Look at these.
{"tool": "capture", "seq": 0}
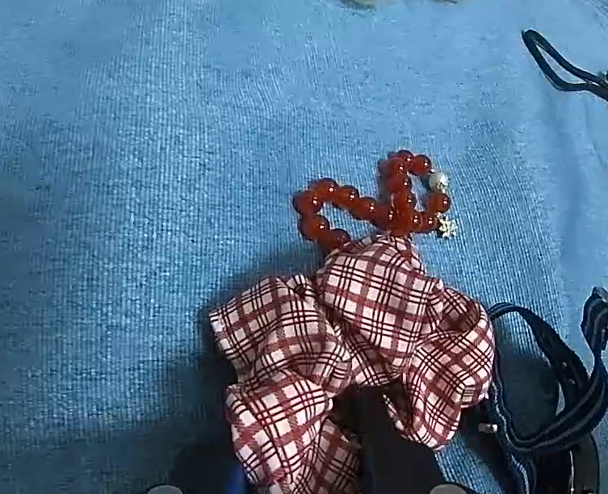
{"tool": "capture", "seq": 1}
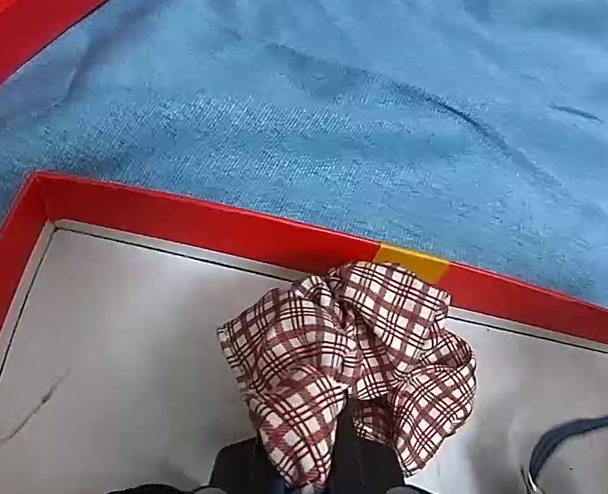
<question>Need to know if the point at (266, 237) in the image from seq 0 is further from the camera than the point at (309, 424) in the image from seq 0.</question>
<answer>Yes</answer>
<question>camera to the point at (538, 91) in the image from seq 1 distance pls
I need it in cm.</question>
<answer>26.7 centimetres</answer>
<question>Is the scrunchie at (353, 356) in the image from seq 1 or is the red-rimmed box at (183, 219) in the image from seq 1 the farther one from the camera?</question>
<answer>The red-rimmed box</answer>
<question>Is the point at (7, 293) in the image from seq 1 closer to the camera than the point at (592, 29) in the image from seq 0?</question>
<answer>Yes</answer>
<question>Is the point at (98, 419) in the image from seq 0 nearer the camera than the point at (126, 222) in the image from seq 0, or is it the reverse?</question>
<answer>The point at (98, 419) in the image from seq 0</answer>
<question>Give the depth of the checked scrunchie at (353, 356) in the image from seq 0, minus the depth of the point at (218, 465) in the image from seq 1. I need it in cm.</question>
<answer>2.1 centimetres</answer>
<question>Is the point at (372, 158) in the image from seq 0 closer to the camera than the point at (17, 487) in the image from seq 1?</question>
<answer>No</answer>
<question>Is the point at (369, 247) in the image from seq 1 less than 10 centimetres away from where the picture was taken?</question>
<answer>No</answer>
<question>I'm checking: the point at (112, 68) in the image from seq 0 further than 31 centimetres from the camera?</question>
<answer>No</answer>
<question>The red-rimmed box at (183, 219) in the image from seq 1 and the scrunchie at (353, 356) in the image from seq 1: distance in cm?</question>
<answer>7.3 centimetres</answer>
